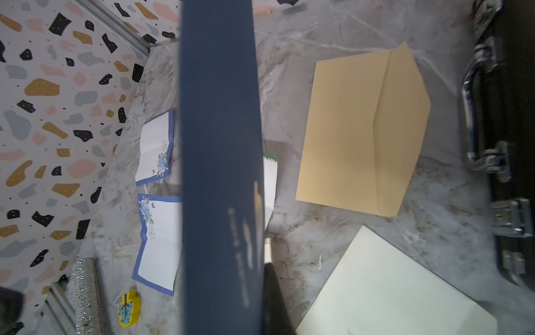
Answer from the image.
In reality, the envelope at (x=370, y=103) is 0.147 metres wide.
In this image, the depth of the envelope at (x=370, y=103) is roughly 0.262 metres.
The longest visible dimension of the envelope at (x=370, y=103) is 0.217 metres.
